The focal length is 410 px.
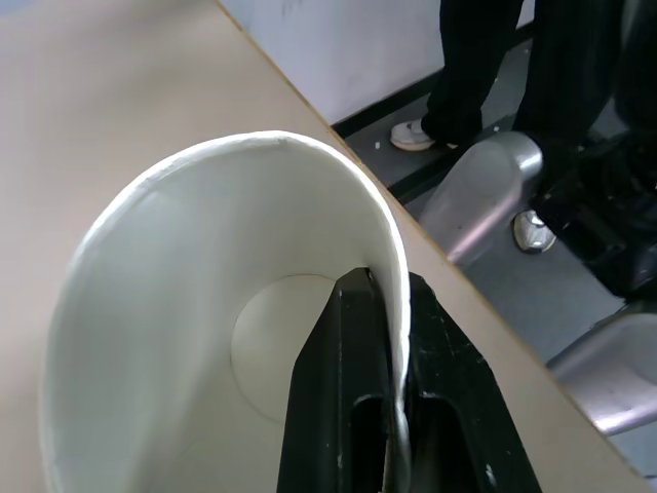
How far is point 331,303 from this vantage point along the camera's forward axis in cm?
7.3

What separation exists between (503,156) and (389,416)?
0.42 meters

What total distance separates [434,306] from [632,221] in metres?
0.38

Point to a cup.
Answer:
(206, 309)

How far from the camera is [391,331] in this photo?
6.8cm

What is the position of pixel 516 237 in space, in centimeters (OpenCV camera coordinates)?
(47.2, -2.5, 101.2)

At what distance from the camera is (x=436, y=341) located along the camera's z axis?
6.5 cm

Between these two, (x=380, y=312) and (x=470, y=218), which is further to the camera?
(x=470, y=218)

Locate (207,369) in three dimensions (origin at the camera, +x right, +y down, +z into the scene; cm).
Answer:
(-3.6, 3.6, 12.0)

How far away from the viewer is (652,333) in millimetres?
347

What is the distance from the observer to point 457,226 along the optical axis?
46.5 centimetres

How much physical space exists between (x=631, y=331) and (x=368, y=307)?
395 millimetres

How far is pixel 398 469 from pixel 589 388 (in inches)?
16.33

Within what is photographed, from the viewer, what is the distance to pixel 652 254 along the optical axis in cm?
35.1

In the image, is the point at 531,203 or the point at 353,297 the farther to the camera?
the point at 531,203

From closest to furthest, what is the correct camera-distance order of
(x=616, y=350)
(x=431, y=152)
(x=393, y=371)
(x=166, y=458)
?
1. (x=393, y=371)
2. (x=166, y=458)
3. (x=616, y=350)
4. (x=431, y=152)

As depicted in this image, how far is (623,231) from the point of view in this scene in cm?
35.9

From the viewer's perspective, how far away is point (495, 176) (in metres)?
0.42
